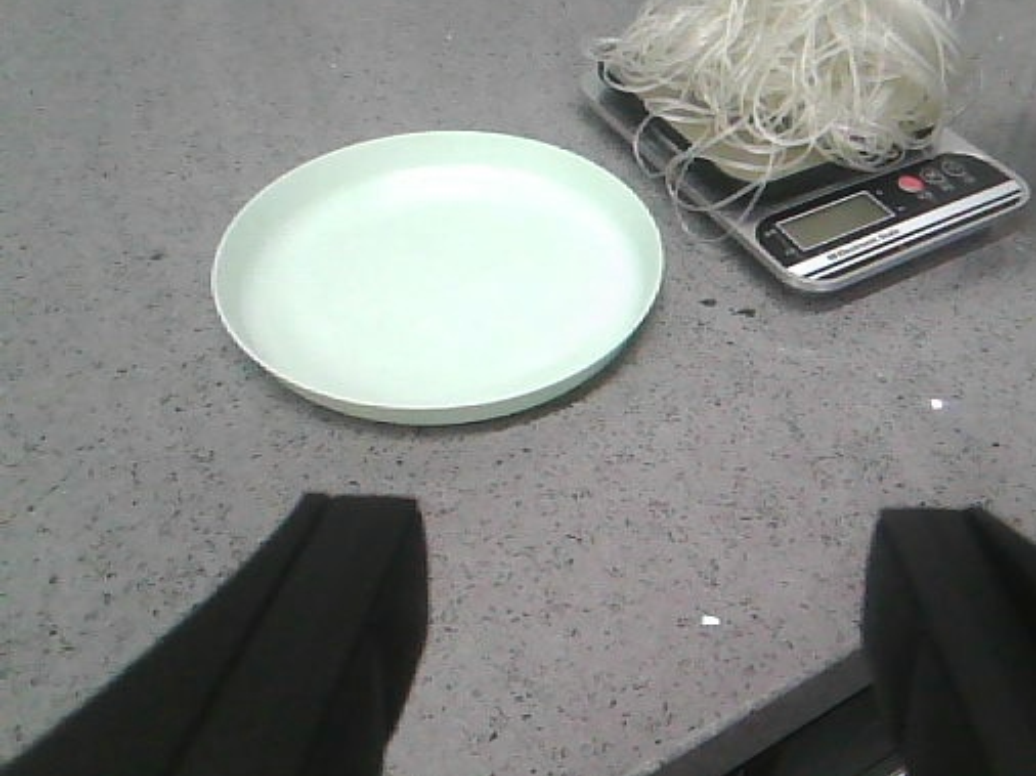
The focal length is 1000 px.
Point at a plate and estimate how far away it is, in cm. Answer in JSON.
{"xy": [424, 277], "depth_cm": 42.9}
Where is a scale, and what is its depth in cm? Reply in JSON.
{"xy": [826, 226], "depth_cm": 45.0}
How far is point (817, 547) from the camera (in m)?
0.347
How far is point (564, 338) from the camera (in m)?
0.403
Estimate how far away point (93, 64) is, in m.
0.556
